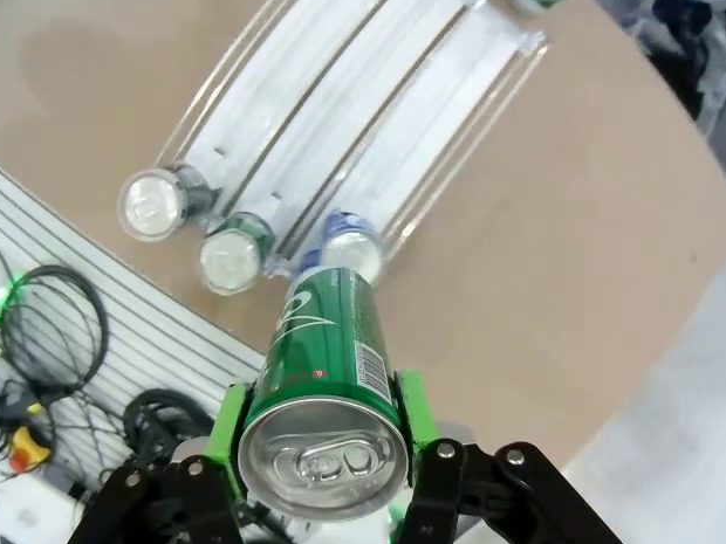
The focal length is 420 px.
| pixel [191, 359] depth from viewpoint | 0.636 meters |
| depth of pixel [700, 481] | 0.994 meters |
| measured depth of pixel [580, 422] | 0.570 meters |
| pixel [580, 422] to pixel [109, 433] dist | 0.811 meters |
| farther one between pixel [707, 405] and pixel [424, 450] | pixel [707, 405] |
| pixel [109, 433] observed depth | 0.648 meters |
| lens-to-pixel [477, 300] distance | 0.493 meters |
